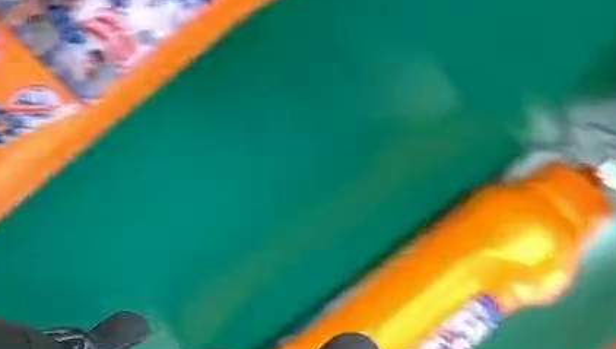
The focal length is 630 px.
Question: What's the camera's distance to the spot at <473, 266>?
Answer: 37.8 centimetres.

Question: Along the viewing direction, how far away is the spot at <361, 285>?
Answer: 40.5 centimetres.

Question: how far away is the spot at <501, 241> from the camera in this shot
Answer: 38.0 centimetres.

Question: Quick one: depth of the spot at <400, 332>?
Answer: 37.1 centimetres.

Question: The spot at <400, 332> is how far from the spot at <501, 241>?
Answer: 7.8 centimetres.

